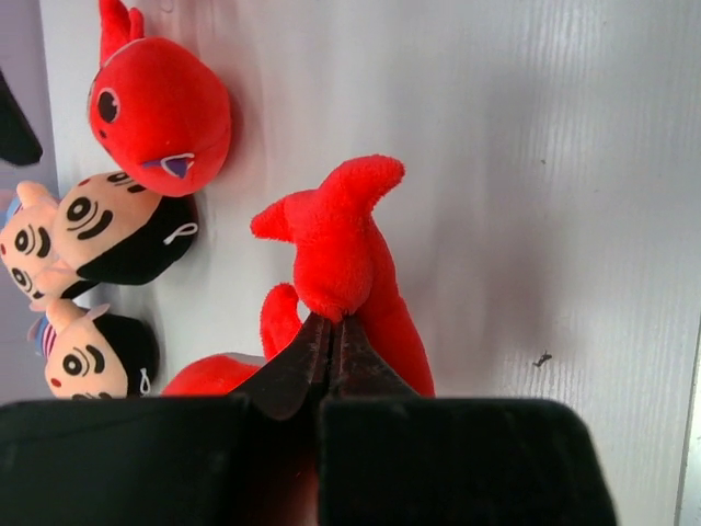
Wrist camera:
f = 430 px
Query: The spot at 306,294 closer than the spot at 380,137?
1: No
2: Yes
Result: 2: Yes
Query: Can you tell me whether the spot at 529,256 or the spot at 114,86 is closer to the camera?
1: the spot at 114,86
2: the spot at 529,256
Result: 2: the spot at 529,256
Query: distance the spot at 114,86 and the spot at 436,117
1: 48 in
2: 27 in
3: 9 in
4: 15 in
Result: 3: 9 in
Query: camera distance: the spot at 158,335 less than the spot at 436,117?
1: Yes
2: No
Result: 2: No
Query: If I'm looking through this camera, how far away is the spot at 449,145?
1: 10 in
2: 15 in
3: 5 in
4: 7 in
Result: 1: 10 in
